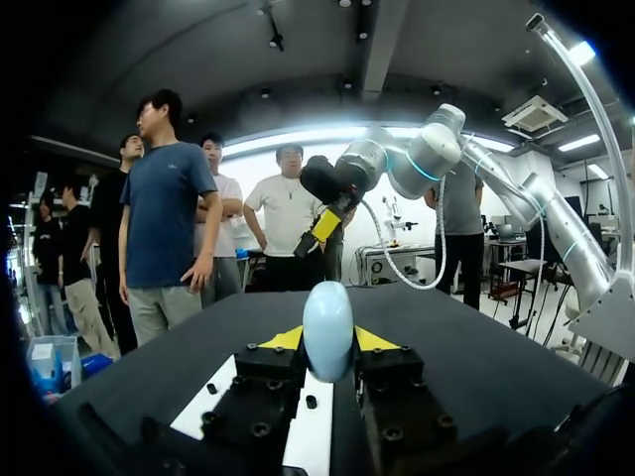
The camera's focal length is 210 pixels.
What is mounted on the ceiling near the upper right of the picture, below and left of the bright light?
It is a square air conditioning unit.
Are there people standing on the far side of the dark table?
Yes, several people are standing behind the table.
Which object lies further away from the lens, the spot at pixel (304,273) or the spot at pixel (422,227)?
the spot at pixel (422,227)
Next, the distance between the spot at pixel (356,107) and the point near (329,321).
11.6ft
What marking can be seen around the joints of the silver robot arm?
Thin light-blue rings go around its joints.
Compare the depth of the spot at pixel (427,80) and the spot at pixel (483,213). Which is farther?
the spot at pixel (483,213)
Report the depth difference of the spot at pixel (484,128) with respect to the point near (329,321).
8.2ft
